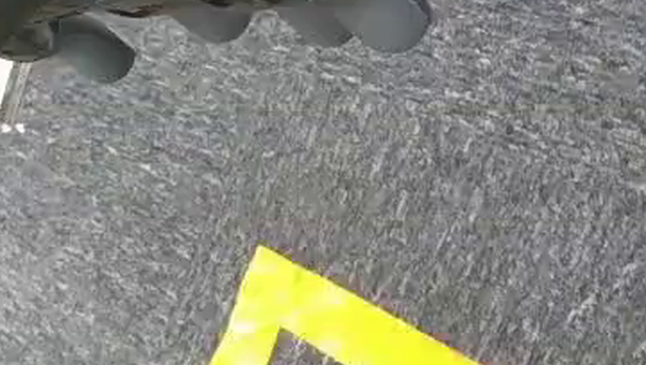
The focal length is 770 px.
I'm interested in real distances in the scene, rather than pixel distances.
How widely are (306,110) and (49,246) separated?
0.898ft

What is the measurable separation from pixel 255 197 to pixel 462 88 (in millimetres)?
170

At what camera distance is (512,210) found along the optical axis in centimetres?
50.0

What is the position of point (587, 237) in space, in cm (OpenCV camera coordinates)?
(15.8, 3.4, 47.8)

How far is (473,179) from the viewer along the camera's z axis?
1.685ft

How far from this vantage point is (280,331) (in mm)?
555

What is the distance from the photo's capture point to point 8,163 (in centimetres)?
70.2

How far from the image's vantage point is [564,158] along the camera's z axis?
0.490 m

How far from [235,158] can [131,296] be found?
0.480 feet

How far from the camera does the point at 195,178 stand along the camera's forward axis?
60.8 centimetres

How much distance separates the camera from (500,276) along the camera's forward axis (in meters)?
0.497

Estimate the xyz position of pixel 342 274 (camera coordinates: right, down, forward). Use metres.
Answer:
(0.013, 0.066, 0.543)

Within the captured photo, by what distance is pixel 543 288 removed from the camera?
485 mm

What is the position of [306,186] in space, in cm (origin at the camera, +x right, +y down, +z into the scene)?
(-1.3, 0.4, 56.4)

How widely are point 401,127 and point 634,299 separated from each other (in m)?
0.184

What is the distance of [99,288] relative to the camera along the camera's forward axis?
25.05 inches

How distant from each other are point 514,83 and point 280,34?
0.180 meters

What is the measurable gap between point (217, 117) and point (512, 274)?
0.839 ft
